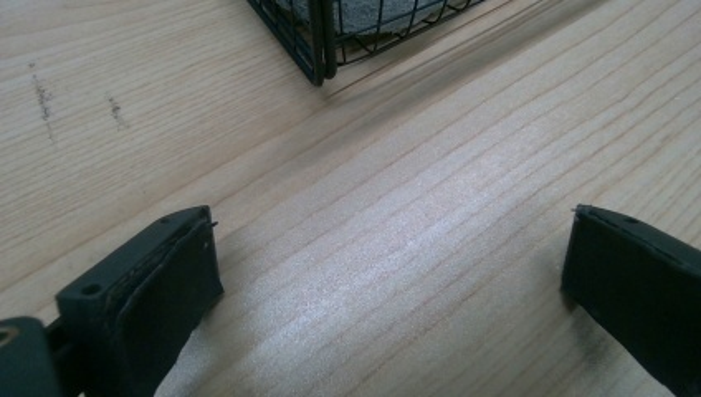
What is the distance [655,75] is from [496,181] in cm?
7.7

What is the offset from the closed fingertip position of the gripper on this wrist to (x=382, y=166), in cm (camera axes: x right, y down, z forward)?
(0.0, -1.8, 0.0)

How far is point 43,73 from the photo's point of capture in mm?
131

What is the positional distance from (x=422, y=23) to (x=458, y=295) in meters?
0.104

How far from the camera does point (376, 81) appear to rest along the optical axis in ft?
0.422

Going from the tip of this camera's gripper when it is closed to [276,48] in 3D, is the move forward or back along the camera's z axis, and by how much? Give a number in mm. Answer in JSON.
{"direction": "forward", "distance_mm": 22}

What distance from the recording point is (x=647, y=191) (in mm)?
109

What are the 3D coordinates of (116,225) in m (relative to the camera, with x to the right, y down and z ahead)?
(-0.070, 0.008, 0.106)

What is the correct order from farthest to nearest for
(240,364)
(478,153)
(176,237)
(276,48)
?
(276,48), (478,153), (240,364), (176,237)

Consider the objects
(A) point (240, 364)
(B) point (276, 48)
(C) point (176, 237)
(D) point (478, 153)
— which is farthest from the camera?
(B) point (276, 48)

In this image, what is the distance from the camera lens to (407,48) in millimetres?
135

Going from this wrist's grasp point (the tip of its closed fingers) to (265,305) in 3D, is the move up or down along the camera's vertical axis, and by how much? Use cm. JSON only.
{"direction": "down", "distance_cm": 2.1}

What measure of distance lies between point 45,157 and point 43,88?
31 millimetres

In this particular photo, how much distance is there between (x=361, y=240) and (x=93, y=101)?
107mm

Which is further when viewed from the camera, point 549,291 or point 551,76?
point 551,76

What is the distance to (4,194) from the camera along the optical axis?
4.36 inches

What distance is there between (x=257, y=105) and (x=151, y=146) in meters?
0.037

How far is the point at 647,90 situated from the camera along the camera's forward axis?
0.411ft

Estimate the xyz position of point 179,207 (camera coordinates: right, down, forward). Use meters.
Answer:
(-0.052, 0.003, 0.109)

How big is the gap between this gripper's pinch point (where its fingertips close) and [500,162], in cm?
4.2

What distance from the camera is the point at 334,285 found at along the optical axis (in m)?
0.098

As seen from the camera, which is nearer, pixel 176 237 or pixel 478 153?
pixel 176 237

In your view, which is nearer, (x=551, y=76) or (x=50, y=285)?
(x=50, y=285)

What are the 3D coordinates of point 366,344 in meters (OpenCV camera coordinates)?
(0.004, 0.037, 0.091)

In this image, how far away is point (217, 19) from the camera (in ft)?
0.470

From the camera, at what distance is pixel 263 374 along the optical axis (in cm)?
8.9

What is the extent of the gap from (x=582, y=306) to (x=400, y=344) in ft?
0.150
